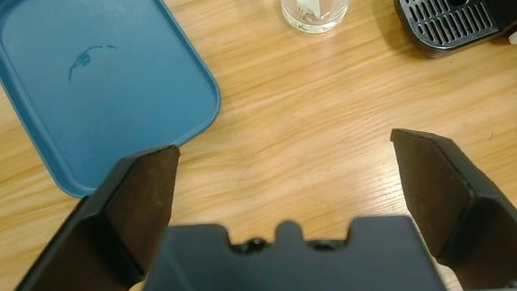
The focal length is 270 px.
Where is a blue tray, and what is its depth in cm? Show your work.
Pixel: (103, 78)
Endpoints: (18, 114), (170, 13)
Size in the image = √((170 - 18)² + (114 - 13)²) = 182 px
Real size ≈ 17.2 cm
Distance from the camera = focal length × real size / size in the image = 270 × 17.2 / 182 = 25.5 cm
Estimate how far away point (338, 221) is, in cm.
25.0
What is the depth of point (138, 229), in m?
0.086
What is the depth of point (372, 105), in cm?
25.9
